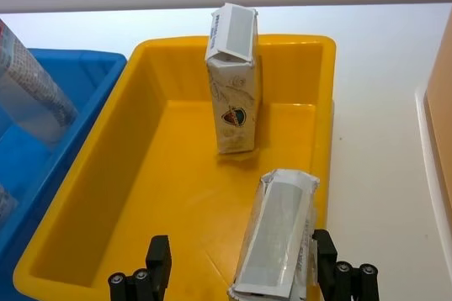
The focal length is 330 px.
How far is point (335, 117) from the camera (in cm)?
32.1
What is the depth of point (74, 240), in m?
0.236
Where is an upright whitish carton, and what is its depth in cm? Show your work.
Pixel: (232, 86)
Edges: (209, 79), (259, 77)
Span in pixels = √((259 - 209)² + (79 - 77)²) = 50 px
Physical span ≈ 3.8 cm
Depth = focal length × physical span / span in pixels = 330 × 3.8 / 50 = 25.1 cm
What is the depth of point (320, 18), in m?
0.400
